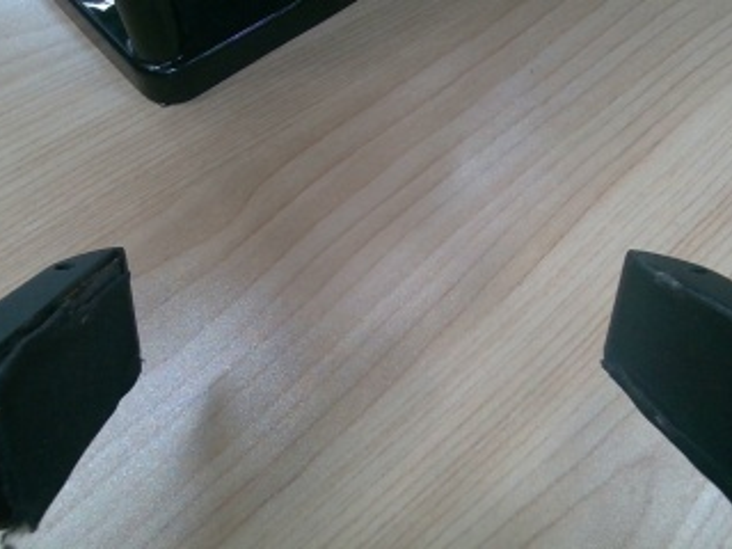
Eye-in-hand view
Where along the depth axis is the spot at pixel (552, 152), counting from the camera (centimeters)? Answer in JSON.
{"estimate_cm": 16.6}
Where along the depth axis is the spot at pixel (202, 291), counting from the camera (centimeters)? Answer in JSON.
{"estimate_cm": 13.7}
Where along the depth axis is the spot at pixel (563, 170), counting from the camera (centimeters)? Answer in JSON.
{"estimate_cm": 16.4}
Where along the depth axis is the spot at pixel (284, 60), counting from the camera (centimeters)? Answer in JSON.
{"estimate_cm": 17.3}
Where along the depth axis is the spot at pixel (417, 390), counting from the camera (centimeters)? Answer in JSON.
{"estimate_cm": 13.1}
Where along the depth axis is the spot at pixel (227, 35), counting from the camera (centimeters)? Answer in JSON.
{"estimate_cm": 16.0}
